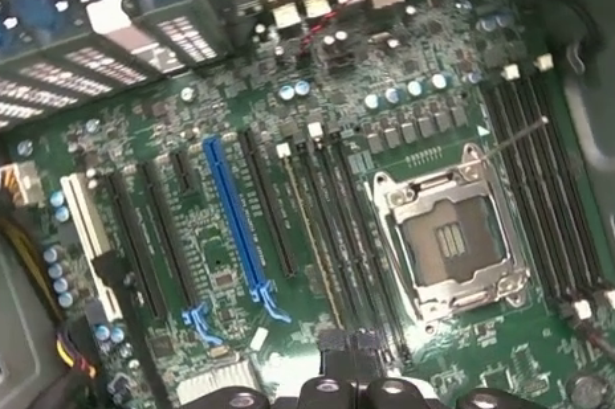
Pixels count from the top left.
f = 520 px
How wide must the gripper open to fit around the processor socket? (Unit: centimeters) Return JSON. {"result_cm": 7.3}
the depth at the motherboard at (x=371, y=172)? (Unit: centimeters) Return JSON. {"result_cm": 31.1}
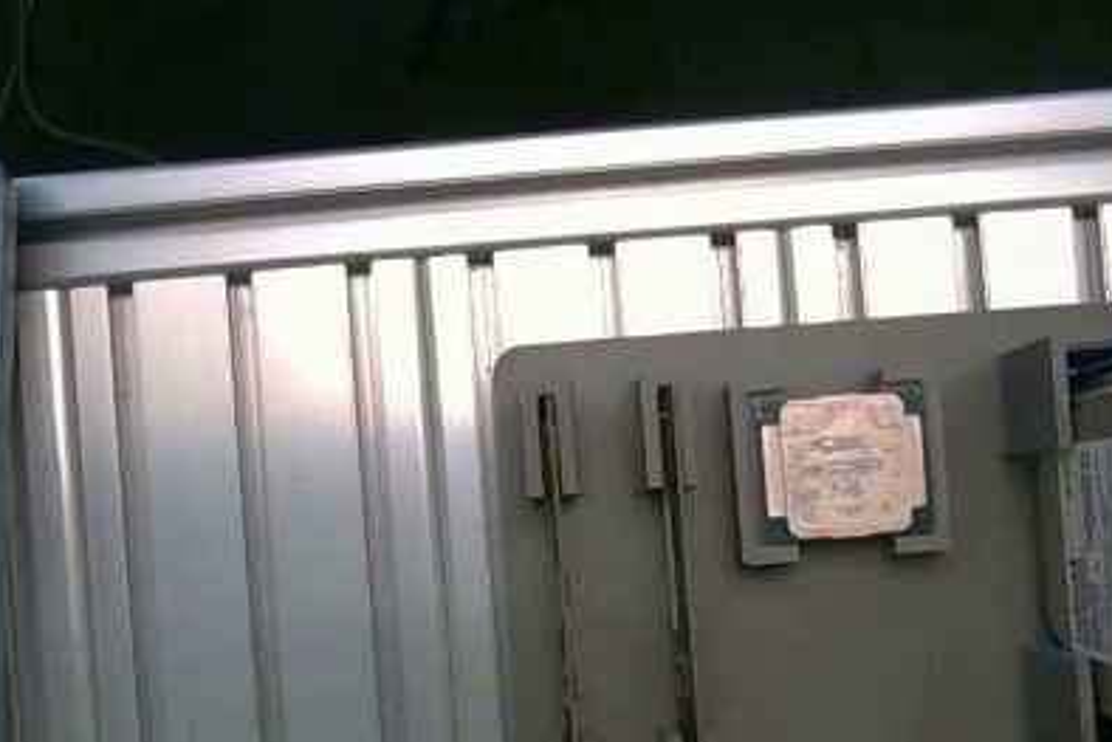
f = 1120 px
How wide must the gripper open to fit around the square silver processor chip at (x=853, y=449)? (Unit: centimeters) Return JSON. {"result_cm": 4.4}
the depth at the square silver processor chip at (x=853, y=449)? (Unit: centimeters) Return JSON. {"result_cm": 34.0}
